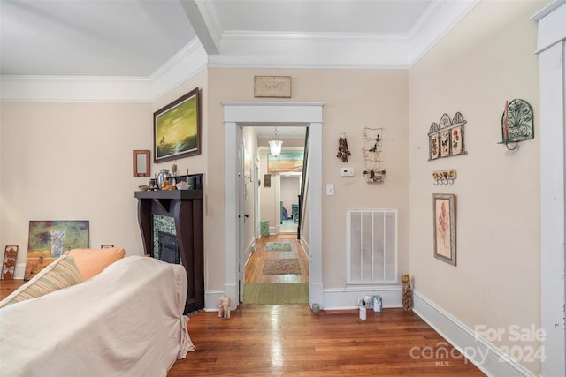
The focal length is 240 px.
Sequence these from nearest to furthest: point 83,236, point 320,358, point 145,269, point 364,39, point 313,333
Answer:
point 145,269, point 320,358, point 313,333, point 364,39, point 83,236

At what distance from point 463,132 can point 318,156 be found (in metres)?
1.20

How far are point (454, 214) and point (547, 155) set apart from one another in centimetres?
74

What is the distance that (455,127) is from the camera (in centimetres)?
184

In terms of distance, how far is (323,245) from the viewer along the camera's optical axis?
247 centimetres

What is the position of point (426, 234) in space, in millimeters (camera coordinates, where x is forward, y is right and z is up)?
(2221, 1354, -433)

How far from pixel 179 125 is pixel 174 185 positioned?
732 millimetres

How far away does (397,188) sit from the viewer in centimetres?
249

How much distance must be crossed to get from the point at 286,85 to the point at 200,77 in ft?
3.11

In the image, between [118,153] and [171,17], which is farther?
[118,153]

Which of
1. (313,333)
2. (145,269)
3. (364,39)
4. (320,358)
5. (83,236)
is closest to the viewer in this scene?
(145,269)

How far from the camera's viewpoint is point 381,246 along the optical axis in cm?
248

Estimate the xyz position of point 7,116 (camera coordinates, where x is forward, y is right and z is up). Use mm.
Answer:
(3225, -3770, 992)

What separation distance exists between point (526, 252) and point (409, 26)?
87.0 inches

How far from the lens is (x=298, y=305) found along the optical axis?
2.50 m

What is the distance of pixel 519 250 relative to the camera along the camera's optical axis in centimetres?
138

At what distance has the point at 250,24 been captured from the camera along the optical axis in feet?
7.41

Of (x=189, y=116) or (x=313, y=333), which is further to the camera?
(x=189, y=116)

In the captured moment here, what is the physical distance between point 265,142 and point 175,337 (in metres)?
5.19

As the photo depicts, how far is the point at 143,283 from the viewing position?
1334mm

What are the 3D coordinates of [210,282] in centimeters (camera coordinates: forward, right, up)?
(245, -75, -97)

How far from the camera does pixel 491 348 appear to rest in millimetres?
1548

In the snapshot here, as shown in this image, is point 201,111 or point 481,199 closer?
point 481,199
